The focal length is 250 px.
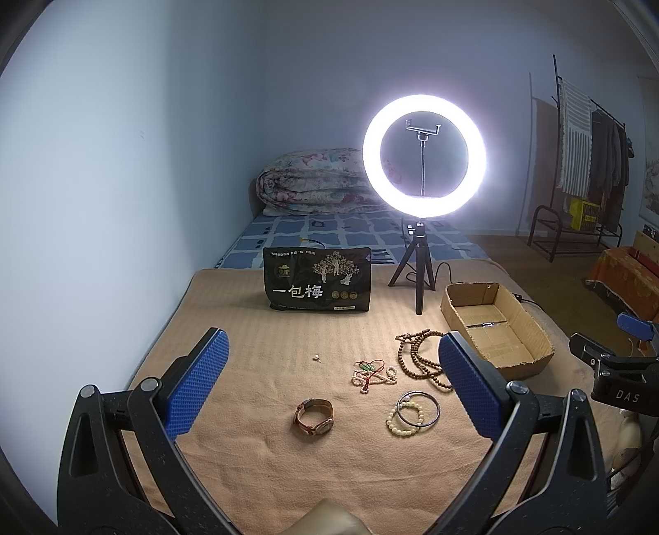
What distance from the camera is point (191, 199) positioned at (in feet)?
2.165

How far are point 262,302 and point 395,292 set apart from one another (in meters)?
0.334

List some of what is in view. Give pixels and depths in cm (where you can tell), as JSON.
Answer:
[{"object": "long wooden bead necklace", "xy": [419, 361]}, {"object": "cream bead bracelet", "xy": [401, 423]}, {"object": "black snack bag", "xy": [318, 283], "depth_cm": 55.3}, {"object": "brown watch", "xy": [313, 417], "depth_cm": 33.0}, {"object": "tripod", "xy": [419, 268], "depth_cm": 55.5}, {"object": "metal bangle", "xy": [418, 408]}]

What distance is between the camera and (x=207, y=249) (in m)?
0.776

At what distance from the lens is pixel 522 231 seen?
73.44 inches

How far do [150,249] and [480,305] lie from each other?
0.799 m

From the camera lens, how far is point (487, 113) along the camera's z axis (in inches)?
56.46

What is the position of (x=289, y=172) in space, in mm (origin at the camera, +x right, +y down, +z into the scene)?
(-204, -430, 1186)

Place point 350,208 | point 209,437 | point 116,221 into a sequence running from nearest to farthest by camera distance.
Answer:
point 209,437, point 116,221, point 350,208

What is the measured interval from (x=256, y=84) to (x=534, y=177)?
232.8 centimetres

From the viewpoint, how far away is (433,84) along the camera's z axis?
136.6 centimetres

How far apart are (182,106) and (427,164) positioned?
26.67 inches

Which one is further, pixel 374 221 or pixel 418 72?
pixel 418 72

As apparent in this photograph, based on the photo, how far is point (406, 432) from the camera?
29.3cm

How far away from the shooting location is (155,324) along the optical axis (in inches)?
18.59

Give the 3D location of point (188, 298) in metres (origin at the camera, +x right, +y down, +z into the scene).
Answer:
(-0.381, 0.103, 0.596)

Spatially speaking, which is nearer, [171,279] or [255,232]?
[171,279]

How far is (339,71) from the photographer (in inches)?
52.93
